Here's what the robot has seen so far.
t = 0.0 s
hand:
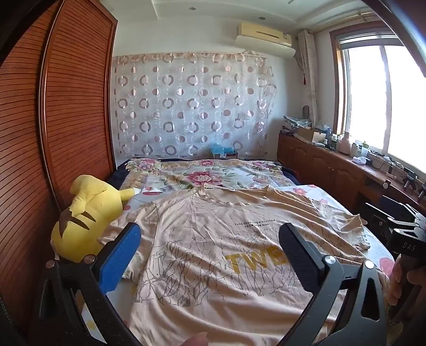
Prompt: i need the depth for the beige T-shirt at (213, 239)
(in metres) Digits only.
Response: 0.32

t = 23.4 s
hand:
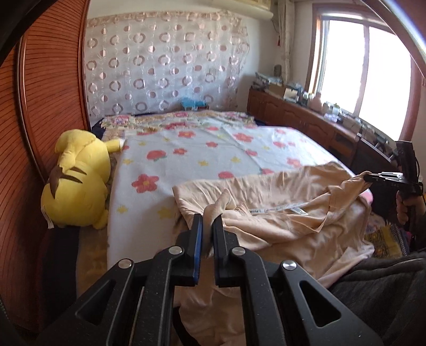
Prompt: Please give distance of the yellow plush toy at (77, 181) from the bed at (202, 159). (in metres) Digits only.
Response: 0.38

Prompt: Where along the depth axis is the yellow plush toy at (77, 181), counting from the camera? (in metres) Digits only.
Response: 0.38

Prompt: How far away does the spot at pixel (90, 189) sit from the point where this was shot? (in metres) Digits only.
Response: 0.41

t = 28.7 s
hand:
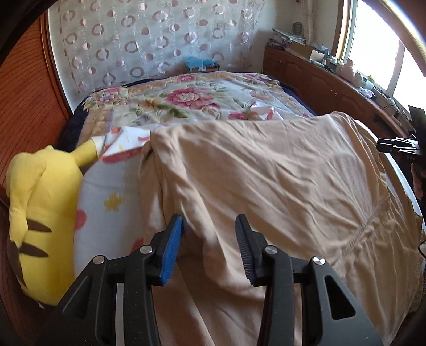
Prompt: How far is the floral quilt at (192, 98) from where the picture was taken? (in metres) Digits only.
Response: 0.81

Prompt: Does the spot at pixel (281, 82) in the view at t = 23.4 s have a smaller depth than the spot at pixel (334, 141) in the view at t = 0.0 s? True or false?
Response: False

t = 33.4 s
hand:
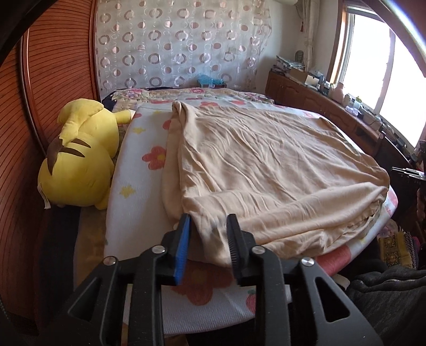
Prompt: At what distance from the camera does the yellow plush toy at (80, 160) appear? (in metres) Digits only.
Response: 0.33

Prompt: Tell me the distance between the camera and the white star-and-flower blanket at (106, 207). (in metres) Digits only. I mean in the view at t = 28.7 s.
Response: 0.15

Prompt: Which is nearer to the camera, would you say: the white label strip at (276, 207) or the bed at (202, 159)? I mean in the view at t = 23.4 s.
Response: white label strip

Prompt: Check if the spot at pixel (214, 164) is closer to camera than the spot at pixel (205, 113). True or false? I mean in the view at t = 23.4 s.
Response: True

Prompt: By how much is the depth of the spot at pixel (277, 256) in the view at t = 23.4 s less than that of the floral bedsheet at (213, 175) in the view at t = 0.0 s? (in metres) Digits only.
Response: 1.09

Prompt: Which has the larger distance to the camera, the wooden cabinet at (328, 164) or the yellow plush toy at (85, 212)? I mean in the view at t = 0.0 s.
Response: wooden cabinet

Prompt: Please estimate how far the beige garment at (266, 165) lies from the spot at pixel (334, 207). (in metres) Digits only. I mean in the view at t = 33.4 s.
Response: 0.12

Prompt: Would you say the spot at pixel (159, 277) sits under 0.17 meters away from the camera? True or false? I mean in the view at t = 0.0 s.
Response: False

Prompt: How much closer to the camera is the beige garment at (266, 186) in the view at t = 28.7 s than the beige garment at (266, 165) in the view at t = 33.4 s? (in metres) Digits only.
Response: 0.06

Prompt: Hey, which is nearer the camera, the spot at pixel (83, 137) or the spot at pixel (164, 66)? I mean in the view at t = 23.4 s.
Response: spot at pixel (83, 137)

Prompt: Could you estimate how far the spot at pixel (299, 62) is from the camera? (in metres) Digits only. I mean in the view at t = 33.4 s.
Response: 1.67

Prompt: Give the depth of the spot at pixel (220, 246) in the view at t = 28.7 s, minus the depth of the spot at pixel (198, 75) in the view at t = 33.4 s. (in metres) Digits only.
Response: -1.68

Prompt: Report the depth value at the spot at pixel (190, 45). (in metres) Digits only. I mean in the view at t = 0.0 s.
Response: 1.64

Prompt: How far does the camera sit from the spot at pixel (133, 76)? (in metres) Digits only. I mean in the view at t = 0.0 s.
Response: 1.68

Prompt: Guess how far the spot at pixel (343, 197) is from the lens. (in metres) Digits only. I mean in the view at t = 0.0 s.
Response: 1.13

